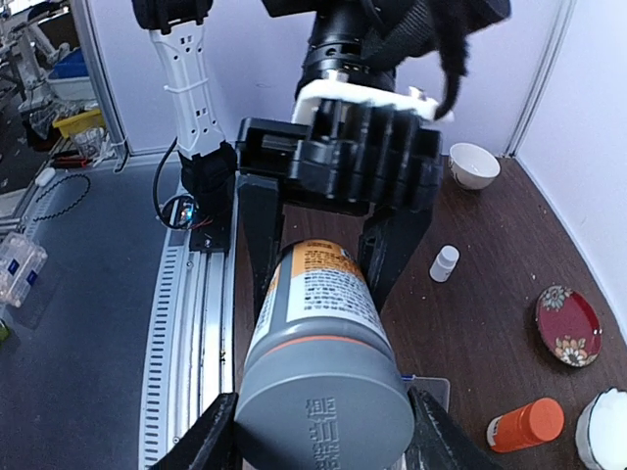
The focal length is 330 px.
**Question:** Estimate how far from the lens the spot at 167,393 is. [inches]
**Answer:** 14.7 inches

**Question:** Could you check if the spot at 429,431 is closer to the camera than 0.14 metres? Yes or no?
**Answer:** Yes

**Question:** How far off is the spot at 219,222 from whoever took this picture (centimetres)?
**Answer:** 55.4 centimetres

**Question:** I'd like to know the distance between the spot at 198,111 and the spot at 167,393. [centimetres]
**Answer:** 38.4 centimetres

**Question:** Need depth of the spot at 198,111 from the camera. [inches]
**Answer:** 16.5 inches

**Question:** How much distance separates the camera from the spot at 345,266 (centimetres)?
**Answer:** 14.1 centimetres

